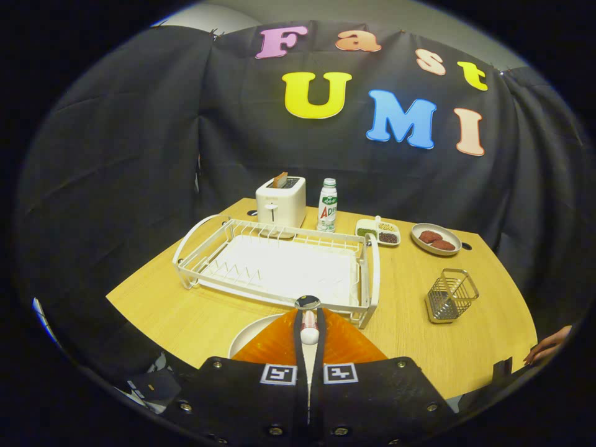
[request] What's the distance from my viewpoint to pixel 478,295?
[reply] Roughly 9.4in.
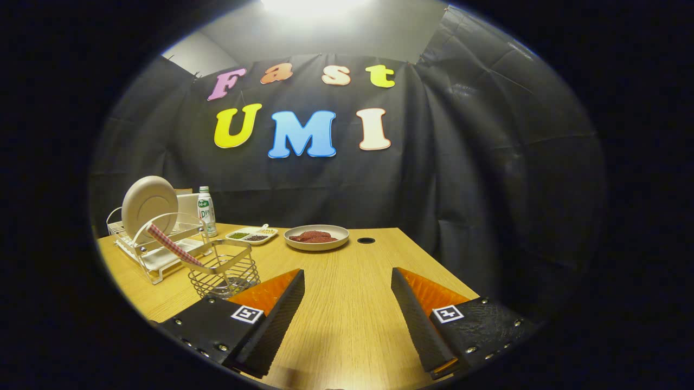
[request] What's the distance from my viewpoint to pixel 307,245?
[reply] Roughly 16.9in.
